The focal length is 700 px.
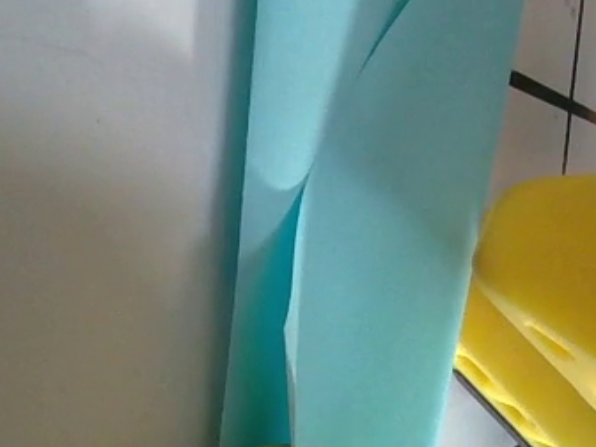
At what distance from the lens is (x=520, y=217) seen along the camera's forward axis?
9.1cm

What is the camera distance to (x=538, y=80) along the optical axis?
18.3cm

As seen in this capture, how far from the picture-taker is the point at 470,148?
0.120m

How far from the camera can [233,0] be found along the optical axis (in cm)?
8.6

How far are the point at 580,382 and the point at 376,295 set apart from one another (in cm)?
3.1

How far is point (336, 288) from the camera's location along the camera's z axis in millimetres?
100

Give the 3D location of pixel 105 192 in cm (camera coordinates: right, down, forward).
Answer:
(-2.0, -0.3, 7.3)

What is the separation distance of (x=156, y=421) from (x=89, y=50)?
0.142 ft

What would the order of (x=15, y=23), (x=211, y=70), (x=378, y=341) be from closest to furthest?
(x=15, y=23) → (x=211, y=70) → (x=378, y=341)

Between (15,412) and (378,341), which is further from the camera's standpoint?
(378,341)

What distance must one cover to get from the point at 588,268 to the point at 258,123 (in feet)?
0.142

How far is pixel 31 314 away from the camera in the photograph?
0.067 meters

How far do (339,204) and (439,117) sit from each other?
0.086 feet

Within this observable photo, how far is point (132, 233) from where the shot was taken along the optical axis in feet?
0.251

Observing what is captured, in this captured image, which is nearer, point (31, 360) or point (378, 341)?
point (31, 360)

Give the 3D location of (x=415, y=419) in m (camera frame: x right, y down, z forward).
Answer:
(0.019, 0.032, 0.115)

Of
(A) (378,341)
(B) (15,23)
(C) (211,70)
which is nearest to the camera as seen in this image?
(B) (15,23)

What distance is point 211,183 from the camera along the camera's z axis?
86mm

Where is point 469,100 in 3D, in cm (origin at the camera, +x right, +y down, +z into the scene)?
(2.9, -2.1, 11.9)

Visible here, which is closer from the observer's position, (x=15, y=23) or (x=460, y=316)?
(x=15, y=23)

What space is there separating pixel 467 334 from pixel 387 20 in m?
0.058

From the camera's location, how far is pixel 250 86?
0.293 feet
